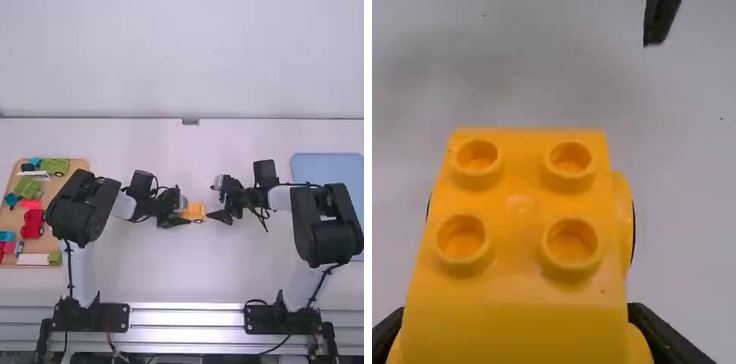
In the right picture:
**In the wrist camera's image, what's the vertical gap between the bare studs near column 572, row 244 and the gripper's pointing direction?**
3.4 centimeters up

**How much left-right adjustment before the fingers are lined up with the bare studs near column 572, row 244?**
1.1 centimeters right

